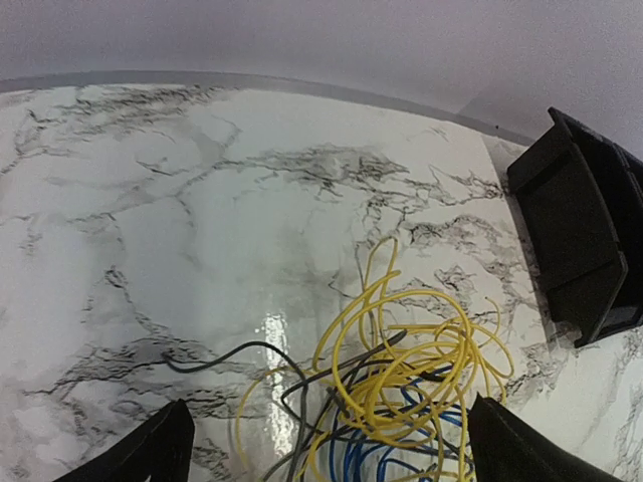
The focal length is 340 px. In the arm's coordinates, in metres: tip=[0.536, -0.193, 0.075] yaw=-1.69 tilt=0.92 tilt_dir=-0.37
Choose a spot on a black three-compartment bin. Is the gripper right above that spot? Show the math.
Black three-compartment bin: pixel (575, 183)
Where the gripper would land: (290, 415)
Error right in the image ≈ 0.193 m
Error up in the image ≈ 0.136 m
Image right, in the arm's axes = (cos(yaw), sin(yaw)) = (cos(-1.69), sin(-1.69)) = (-0.119, -0.993)
Image up, in the arm's axes = (-sin(yaw), cos(yaw)) = (0.993, -0.119)
Move = error right × image right + error up × image up = 0.193 × (-0.119, -0.993) + 0.136 × (0.993, -0.119) = (0.112, -0.208) m
Target = tip + move = (0.536, -0.193) + (0.112, -0.208) = (0.648, -0.401) m
Length of the move = √(0.112² + (-0.208)²) = 0.236 m
Lined up (within 0.02 m)? 0.236 ≥ 0.02, so no
